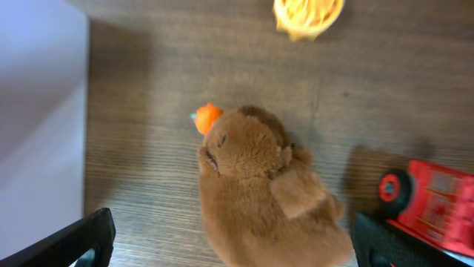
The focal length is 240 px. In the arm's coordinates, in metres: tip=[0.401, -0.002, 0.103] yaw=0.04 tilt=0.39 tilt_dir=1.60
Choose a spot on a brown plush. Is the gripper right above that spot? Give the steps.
Brown plush: pixel (272, 211)
Going straight down, the gripper lands at: (234, 189)
Error right in the image ≈ 0.021 m
Error up in the image ≈ -0.010 m
Image right, in the arm's axes = (cos(yaw), sin(yaw)) = (cos(0.04), sin(0.04)) = (0.999, 0.040)
Image up, in the arm's axes = (-sin(yaw), cos(yaw)) = (-0.040, 0.999)
Move = error right × image right + error up × image up = 0.021 × (0.999, 0.040) + (-0.010) × (-0.040, 0.999) = (0.021, -0.009) m
Goal = tip + move = (0.401, -0.002) + (0.021, -0.009) = (0.422, -0.011) m
Distance to move = √(0.021² + (-0.009)²) = 0.023 m
Lined up (within 0.02 m)? 0.023 ≥ 0.02, so no
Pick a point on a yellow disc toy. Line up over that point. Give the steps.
Yellow disc toy: pixel (305, 17)
Going straight down, the gripper lands at: (234, 189)
Error right in the image ≈ 0.053 m
Error up in the image ≈ 0.120 m
Image right, in the arm's axes = (cos(yaw), sin(yaw)) = (cos(0.04), sin(0.04)) = (0.999, 0.040)
Image up, in the arm's axes = (-sin(yaw), cos(yaw)) = (-0.040, 0.999)
Move = error right × image right + error up × image up = 0.053 × (0.999, 0.040) + 0.120 × (-0.040, 0.999) = (0.048, 0.122) m
Goal = tip + move = (0.401, -0.002) + (0.048, 0.122) = (0.449, 0.120) m
Distance to move = √(0.048² + 0.122²) = 0.131 m
Lined up already (within 0.02 m)? 0.131 ≥ 0.02, so no
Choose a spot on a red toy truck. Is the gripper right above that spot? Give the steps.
Red toy truck: pixel (426, 193)
Going straight down, the gripper lands at: (234, 189)
Error right in the image ≈ 0.130 m
Error up in the image ≈ -0.007 m
Image right, in the arm's axes = (cos(yaw), sin(yaw)) = (cos(0.04), sin(0.04)) = (0.999, 0.040)
Image up, in the arm's axes = (-sin(yaw), cos(yaw)) = (-0.040, 0.999)
Move = error right × image right + error up × image up = 0.130 × (0.999, 0.040) + (-0.007) × (-0.040, 0.999) = (0.130, -0.002) m
Goal = tip + move = (0.401, -0.002) + (0.130, -0.002) = (0.531, -0.004) m
Distance to move = √(0.130² + (-0.002)²) = 0.130 m
Lined up (within 0.02 m)? 0.130 ≥ 0.02, so no
